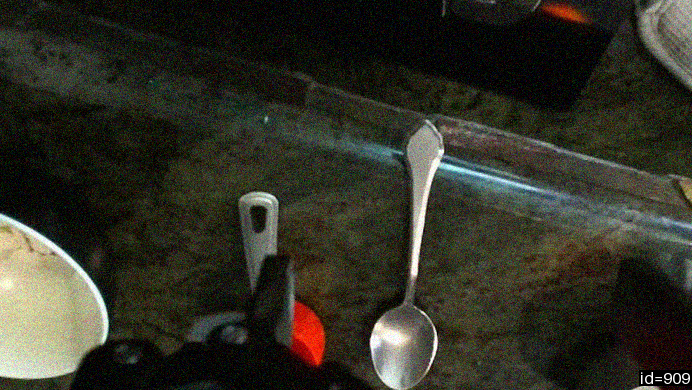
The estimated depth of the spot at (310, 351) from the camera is 31.8 centimetres.
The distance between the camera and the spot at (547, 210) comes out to 30.4 centimetres.
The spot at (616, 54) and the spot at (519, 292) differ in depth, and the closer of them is the spot at (519, 292).
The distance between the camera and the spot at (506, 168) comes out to 30.7 centimetres.
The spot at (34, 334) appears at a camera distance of 29.7 centimetres.
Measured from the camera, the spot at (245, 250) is 30.5 centimetres away.
